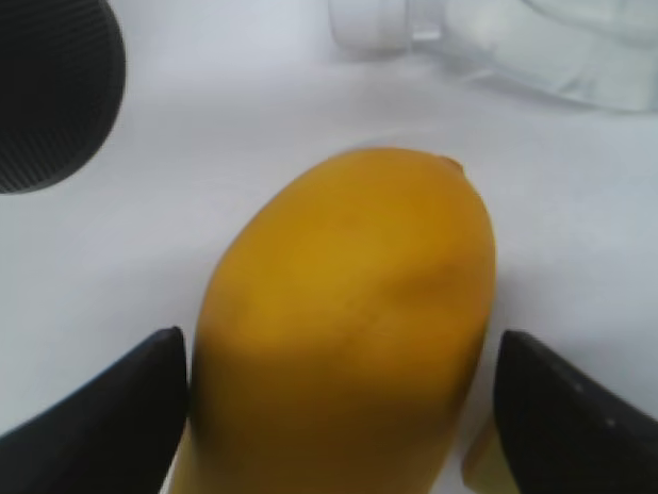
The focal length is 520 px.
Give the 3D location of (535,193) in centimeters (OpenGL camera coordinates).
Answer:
(5.7, 1.5, -14.5)

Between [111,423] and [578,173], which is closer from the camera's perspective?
[111,423]

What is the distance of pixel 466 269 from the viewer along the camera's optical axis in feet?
0.351

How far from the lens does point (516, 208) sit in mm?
146

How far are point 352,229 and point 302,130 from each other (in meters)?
0.060

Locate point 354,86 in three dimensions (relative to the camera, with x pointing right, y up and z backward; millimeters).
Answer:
(7, 46, -150)

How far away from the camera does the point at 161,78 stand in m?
0.158

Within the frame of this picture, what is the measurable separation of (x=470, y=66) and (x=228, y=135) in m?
0.072

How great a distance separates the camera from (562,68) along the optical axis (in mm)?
114

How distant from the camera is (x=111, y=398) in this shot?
0.290ft

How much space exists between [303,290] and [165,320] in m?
0.076

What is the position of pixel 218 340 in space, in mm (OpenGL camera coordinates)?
(-23, -19, -110)

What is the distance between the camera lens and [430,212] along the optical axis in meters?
0.106

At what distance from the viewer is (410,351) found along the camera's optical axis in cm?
10.0

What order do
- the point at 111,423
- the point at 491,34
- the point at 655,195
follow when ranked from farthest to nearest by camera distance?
the point at 655,195
the point at 491,34
the point at 111,423

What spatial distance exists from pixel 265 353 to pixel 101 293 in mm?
84

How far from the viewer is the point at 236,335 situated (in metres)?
0.106

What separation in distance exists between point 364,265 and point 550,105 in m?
0.081

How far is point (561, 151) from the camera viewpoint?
0.144 m

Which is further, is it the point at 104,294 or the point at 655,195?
the point at 104,294

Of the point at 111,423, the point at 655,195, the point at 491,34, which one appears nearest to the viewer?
the point at 111,423

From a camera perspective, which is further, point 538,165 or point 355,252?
point 538,165

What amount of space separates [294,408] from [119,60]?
12.0 cm
